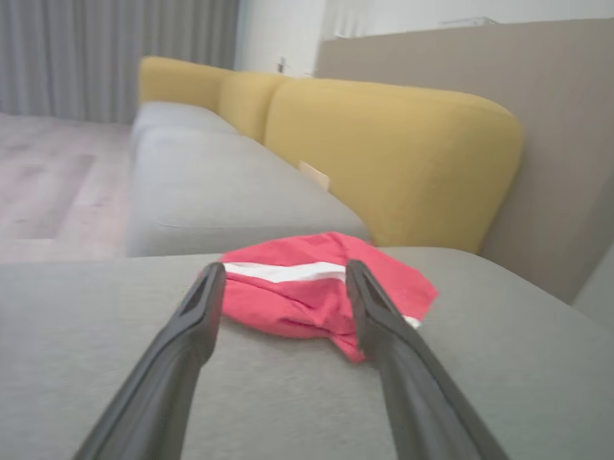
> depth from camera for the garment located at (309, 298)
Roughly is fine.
I'd say 12 in.
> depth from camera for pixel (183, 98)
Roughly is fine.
I'd say 100 in.
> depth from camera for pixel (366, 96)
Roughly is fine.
I'd say 38 in.
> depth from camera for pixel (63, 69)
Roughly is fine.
I'd say 109 in.
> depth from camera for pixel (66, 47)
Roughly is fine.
I'd say 107 in.
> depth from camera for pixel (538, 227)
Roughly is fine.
I'd say 32 in.
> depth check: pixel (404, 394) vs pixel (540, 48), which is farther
Pixel (540, 48).
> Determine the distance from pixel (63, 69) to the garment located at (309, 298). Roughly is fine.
Around 147 in, point to point.
